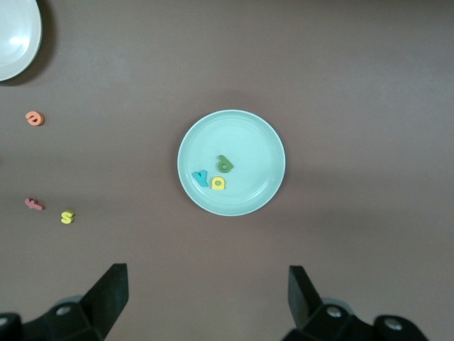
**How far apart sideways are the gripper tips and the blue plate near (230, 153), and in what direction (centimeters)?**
1.8 centimeters to the right

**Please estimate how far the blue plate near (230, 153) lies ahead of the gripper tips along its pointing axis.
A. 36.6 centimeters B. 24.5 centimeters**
A. 36.6 centimeters

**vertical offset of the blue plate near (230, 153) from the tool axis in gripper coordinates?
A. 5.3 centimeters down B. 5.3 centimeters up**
B. 5.3 centimeters up

